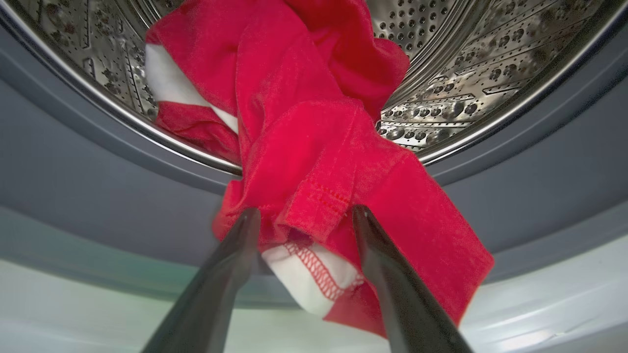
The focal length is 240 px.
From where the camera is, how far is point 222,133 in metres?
0.16

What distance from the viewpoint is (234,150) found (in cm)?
15.6
